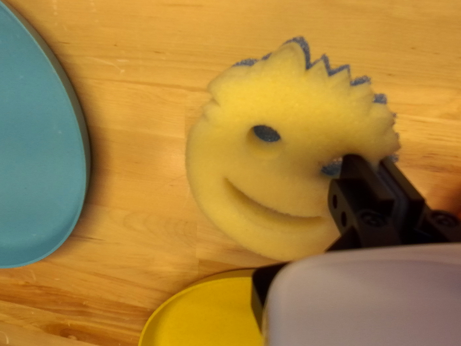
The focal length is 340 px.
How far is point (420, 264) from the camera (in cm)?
7.4
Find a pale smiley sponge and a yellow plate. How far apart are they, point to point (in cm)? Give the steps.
Pale smiley sponge: pixel (292, 115), depth ≈ 14.2 cm
Yellow plate: pixel (205, 317), depth ≈ 31.2 cm
Offset across the image ≈ 16.1 cm
Depth offset = 31.2 − 14.2 = 17.0 cm
Straight-line distance = √(offset across the image² + depth offset²) = √(16.1² + 17.0²) = 23.4 cm
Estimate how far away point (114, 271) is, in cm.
31.7
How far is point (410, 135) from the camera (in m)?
0.219
